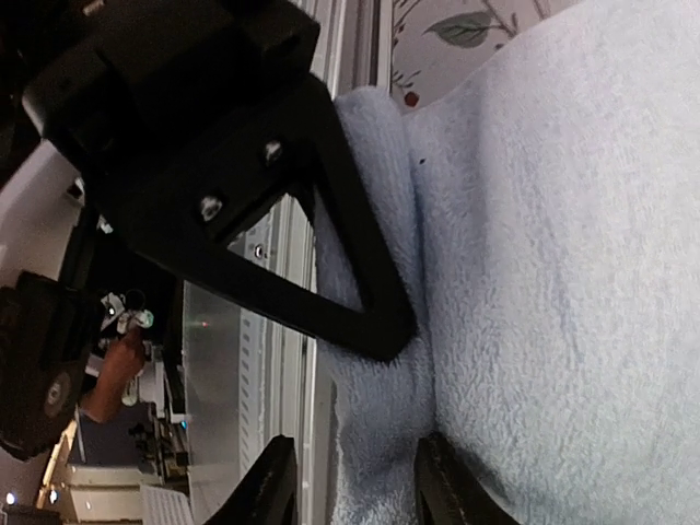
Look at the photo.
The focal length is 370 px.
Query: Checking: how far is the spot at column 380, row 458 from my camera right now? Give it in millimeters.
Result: ~92 millimeters
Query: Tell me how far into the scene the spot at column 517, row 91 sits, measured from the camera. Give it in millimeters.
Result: ~84 millimeters
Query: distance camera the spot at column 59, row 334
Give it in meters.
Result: ~0.08 meters
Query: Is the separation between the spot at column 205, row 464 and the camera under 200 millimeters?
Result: nope
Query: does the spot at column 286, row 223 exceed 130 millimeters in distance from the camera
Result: yep
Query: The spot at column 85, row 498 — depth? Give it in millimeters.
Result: ~2864 millimeters
